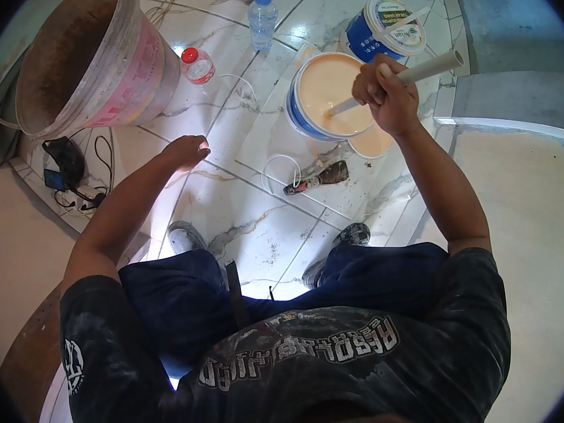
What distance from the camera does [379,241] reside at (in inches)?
28.81

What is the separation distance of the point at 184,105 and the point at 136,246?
424mm

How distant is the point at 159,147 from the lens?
0.54m

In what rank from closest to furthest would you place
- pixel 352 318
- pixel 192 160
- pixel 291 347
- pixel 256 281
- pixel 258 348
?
pixel 291 347 → pixel 258 348 → pixel 352 318 → pixel 192 160 → pixel 256 281

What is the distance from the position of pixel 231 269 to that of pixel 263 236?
0.27 meters

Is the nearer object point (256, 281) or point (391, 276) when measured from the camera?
point (391, 276)

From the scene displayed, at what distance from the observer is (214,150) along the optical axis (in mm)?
559

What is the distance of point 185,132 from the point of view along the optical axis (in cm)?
53.5

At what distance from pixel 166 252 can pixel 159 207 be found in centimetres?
15.4

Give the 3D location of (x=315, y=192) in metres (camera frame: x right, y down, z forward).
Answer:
(0.097, -0.054, 0.631)

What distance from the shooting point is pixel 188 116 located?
52.2 centimetres

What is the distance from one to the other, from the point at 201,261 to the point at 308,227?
34.1 centimetres

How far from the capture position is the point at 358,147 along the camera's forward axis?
60.2cm

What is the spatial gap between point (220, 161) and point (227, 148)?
42 mm

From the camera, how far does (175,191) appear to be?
57.8 centimetres

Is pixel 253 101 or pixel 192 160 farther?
pixel 253 101

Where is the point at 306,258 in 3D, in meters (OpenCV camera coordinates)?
(0.080, 0.155, 0.705)

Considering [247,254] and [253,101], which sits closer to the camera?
[253,101]

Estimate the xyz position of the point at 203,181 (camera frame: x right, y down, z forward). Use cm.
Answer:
(-22.3, -8.5, 58.6)

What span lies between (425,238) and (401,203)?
6.49 inches

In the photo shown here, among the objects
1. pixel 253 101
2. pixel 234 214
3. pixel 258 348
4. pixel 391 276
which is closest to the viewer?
pixel 258 348

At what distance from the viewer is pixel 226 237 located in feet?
2.12

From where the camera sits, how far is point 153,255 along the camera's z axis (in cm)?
64.3
